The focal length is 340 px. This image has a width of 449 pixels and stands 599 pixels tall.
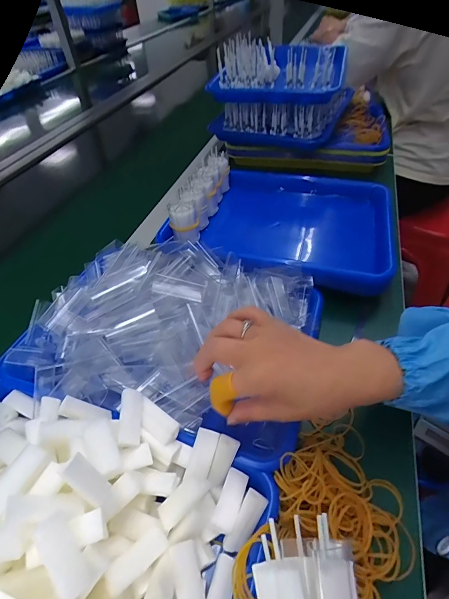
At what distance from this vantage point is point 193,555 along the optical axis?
256 millimetres

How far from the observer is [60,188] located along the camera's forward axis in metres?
1.813

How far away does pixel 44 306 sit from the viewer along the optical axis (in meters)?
0.416

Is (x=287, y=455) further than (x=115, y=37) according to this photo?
No

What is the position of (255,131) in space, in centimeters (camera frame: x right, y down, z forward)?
(6.5, -34.9, 71.7)

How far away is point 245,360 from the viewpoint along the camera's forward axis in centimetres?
27.9

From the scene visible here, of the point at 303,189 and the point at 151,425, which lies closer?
the point at 151,425

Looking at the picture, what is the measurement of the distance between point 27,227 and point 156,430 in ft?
6.254

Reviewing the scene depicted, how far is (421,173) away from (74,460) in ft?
3.804

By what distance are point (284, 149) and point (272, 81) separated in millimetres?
124

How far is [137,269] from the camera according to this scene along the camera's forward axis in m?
0.432

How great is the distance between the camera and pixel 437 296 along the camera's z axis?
130.2 cm

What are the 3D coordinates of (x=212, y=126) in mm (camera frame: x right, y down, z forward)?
(-27, -382, 760)

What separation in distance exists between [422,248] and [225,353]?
40.19 inches

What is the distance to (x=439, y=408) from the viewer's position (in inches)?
11.71

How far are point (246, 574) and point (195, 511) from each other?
5.3 centimetres

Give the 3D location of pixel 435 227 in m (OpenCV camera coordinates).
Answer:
(0.761, -0.258, 1.243)

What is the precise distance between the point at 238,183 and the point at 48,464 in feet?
1.762

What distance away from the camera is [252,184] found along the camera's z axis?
2.115ft

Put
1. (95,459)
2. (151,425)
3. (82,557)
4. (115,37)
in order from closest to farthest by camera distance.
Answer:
(82,557)
(95,459)
(151,425)
(115,37)

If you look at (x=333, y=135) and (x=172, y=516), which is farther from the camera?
(x=333, y=135)

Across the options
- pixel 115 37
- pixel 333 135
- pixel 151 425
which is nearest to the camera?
pixel 151 425

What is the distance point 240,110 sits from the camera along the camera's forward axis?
71.7cm
